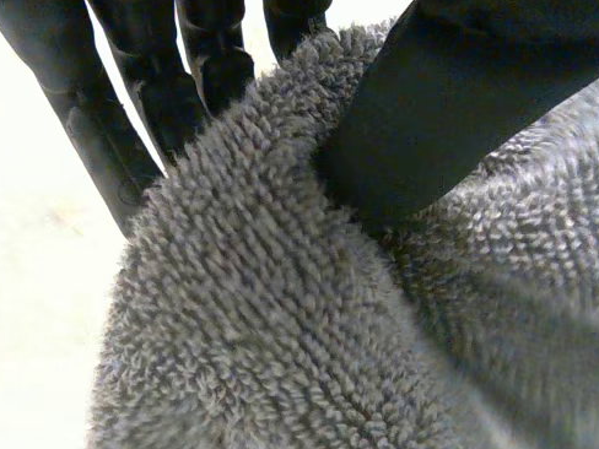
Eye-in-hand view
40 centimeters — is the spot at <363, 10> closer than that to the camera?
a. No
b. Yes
a. No
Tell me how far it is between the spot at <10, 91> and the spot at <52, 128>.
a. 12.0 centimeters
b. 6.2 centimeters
b. 6.2 centimeters
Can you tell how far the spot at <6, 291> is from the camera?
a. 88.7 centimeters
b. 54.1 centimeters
b. 54.1 centimeters
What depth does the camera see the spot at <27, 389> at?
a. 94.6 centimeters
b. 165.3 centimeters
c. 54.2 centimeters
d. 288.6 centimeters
c. 54.2 centimeters
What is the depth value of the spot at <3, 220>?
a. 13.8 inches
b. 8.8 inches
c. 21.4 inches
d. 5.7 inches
c. 21.4 inches
